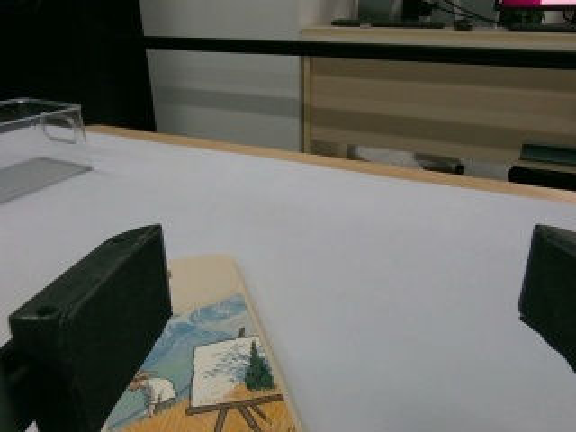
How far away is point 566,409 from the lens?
0.177 m

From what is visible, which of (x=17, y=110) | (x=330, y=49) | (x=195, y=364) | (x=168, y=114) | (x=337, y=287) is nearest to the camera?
(x=195, y=364)

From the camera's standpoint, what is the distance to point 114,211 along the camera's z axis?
0.374 m

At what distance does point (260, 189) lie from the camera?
413 mm

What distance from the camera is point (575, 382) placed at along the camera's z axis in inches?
7.44

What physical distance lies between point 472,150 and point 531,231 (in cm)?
117.6

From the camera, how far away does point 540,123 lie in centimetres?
123.6

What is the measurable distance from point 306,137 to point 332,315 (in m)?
1.435

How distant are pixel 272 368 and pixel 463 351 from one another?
10.5cm

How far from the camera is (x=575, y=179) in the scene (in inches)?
56.49

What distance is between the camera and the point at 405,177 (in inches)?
19.41

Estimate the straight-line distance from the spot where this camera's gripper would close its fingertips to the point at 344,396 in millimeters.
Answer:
114

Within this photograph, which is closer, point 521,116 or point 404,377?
point 404,377

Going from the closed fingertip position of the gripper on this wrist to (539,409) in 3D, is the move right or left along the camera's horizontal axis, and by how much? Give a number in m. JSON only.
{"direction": "right", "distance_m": 0.104}

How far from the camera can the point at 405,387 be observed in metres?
0.192

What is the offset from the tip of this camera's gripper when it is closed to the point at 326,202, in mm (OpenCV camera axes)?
(24, -20, 272)

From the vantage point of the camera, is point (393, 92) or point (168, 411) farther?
point (393, 92)

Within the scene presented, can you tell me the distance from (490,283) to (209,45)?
1234 mm

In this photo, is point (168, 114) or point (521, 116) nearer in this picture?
point (521, 116)

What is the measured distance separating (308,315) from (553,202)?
290 millimetres

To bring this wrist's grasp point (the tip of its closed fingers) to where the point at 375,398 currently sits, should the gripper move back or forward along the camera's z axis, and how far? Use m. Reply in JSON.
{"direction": "forward", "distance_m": 0.076}

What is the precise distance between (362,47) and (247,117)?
710 mm

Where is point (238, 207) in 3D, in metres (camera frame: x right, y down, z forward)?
(-0.046, -0.008, 0.376)

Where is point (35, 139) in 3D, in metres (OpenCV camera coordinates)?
(-0.265, -0.080, 0.423)

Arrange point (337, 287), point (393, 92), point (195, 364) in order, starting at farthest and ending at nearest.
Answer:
1. point (393, 92)
2. point (337, 287)
3. point (195, 364)

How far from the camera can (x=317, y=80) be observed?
1.501m

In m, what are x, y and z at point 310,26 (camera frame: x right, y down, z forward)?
(0.087, -0.718, 1.471)
